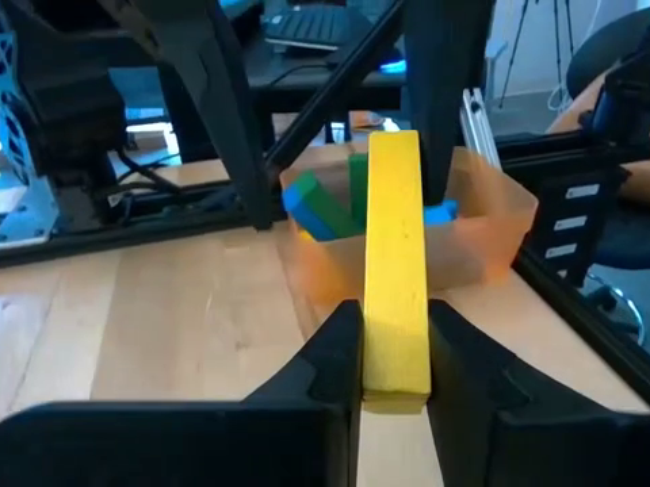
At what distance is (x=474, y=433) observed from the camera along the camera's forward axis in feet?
0.217

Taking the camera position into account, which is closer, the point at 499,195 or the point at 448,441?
the point at 448,441

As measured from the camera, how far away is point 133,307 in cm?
34.8

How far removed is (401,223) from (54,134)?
0.344 m

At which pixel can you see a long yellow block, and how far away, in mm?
(394,244), 106 mm

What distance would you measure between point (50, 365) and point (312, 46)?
680mm

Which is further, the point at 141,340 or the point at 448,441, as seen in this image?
the point at 141,340

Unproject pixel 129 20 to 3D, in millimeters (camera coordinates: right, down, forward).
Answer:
(-57, -65, 130)

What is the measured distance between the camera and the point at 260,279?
0.372 metres

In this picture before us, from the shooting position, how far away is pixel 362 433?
9.80 inches

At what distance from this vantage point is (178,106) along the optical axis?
0.687m

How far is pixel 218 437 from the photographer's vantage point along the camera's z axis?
1.39 inches

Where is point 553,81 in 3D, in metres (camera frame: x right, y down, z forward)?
(1.602, -1.136, 3.017)

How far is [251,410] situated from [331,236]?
29.3 centimetres

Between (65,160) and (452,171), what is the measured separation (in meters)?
0.349

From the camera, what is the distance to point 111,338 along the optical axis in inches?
12.64

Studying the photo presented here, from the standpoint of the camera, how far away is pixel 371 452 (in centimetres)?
23.9

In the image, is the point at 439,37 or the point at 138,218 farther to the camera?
the point at 138,218
